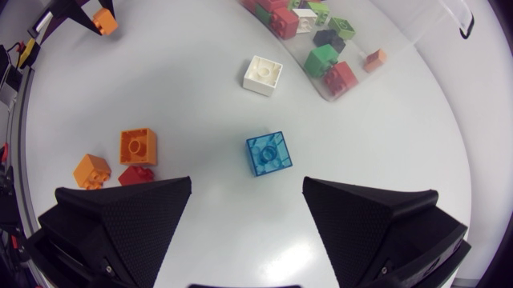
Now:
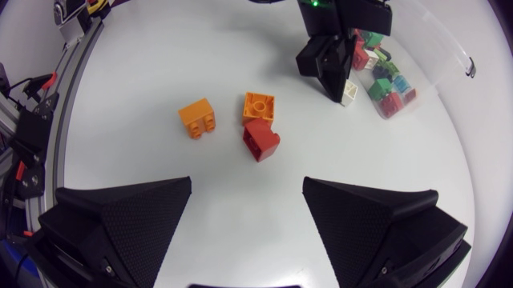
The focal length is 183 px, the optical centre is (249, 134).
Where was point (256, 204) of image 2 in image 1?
hidden
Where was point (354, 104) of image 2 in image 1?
[281, 90]
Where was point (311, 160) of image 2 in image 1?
[213, 192]
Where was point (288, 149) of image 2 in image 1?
hidden
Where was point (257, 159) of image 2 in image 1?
hidden
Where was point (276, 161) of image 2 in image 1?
hidden
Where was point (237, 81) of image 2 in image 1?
[127, 107]
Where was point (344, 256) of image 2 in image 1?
on the gripper
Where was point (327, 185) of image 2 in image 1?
on the gripper
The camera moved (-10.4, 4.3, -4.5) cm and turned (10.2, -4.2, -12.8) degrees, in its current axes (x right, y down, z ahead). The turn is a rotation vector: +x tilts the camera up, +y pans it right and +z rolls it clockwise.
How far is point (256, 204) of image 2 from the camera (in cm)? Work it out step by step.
In image 1: hidden, so can't triangulate
Depth by eye ≈ 16.8 cm
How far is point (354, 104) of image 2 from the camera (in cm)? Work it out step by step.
In image 1: (281, 90)
Lens distortion: too large to triangulate
Depth by eye ≈ 23.8 cm
